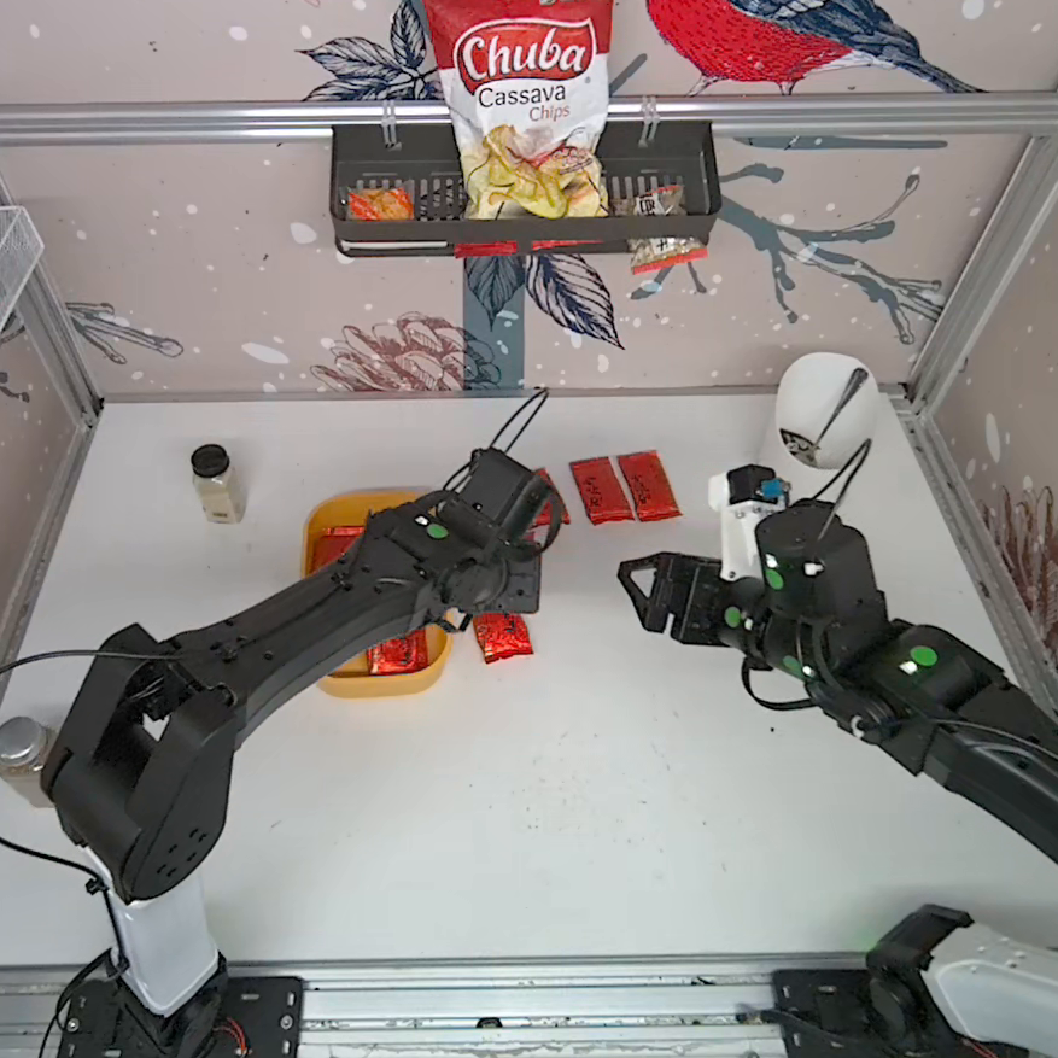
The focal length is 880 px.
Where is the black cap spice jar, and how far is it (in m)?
(220, 490), 1.042 m
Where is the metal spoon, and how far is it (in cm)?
(806, 450), 110.0 cm
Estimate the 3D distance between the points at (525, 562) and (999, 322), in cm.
75.1
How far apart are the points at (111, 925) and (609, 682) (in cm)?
53.8
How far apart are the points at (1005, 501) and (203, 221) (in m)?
1.055
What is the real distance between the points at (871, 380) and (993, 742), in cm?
59.6
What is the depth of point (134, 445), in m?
1.221
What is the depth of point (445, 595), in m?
0.623
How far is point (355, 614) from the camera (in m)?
0.555
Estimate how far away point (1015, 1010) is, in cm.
57.1
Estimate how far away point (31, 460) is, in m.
1.178
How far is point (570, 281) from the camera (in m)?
1.166
